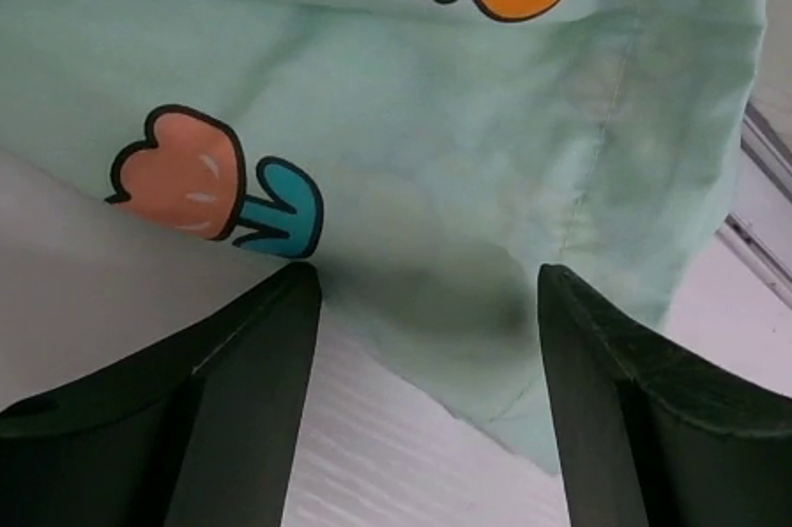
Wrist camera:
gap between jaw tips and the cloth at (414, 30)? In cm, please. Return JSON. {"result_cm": 5.1}
